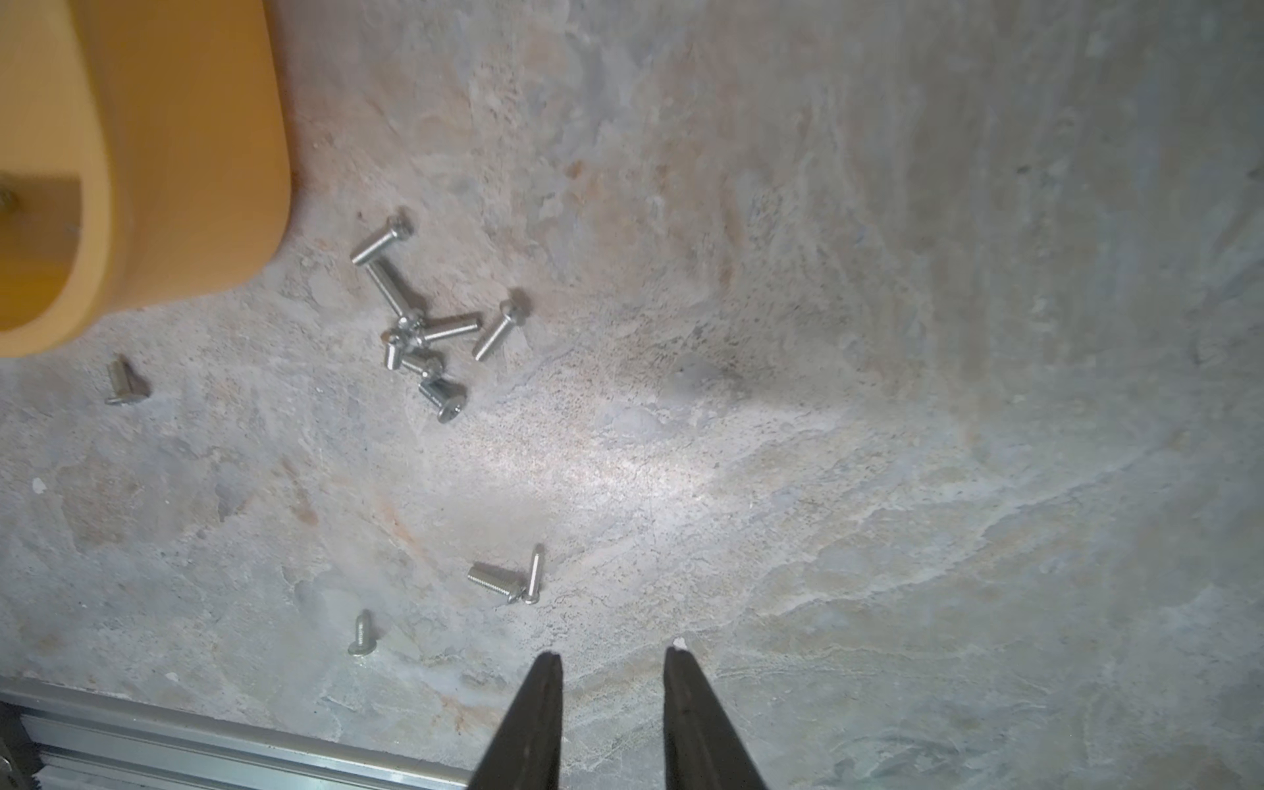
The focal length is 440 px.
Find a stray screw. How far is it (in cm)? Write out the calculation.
Pixel: (397, 228)
Opposite edges: (350, 255), (408, 222)
Size in pixels = √((408 - 350)² + (255 - 222)²) = 67 px
Actual size ≈ 2.4 cm
Depth = focal length · actual size / size in pixels = 440 · 2.4 / 67 = 15.8 cm
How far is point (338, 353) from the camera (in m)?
0.168
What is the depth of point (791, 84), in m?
0.123
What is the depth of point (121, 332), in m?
0.178
